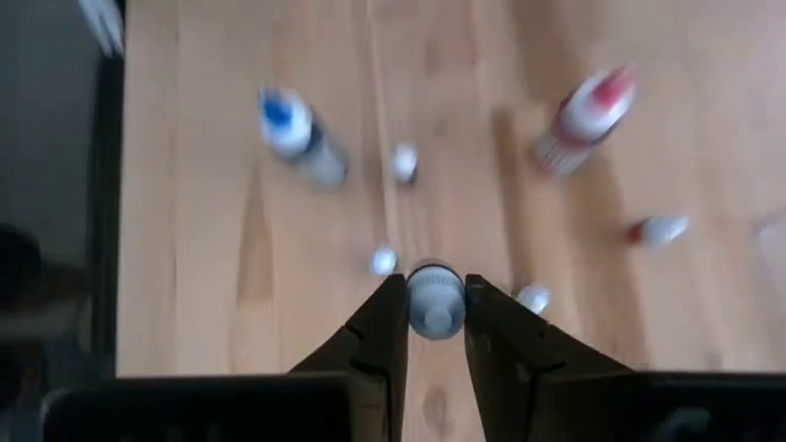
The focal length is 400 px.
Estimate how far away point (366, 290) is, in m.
0.301
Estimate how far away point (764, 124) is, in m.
0.293
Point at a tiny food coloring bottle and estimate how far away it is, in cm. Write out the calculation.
Pixel: (432, 298)
Opposite edges: (435, 264), (435, 339)
Apparent size = 339 − 264 = 75 px
True size ≈ 2.0 cm
Distance from the camera = focal length × true size ÷ apparent size = 400 × 2.0 ÷ 75 = 10.7 cm
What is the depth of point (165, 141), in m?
0.341
